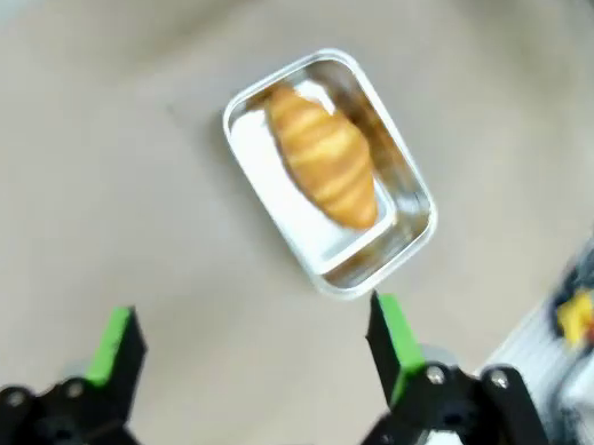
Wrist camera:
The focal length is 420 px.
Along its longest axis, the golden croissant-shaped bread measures 134 mm.
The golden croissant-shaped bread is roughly 70 mm across.
